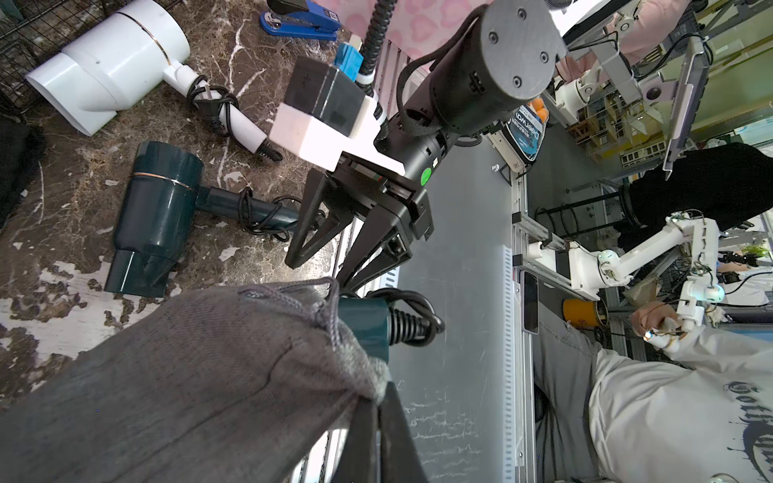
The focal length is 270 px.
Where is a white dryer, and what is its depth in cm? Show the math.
Position in the image: (108, 63)
Edge pixels: (66, 118), (187, 42)
Apparent size = √((187 - 66)² + (118 - 42)²) = 143 px
Real size ≈ 15.8 cm
Depth = focal length × real size / apparent size = 270 × 15.8 / 143 = 29.8 cm
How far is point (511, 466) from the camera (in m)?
0.585
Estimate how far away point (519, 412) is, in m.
0.637
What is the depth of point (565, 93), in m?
1.115
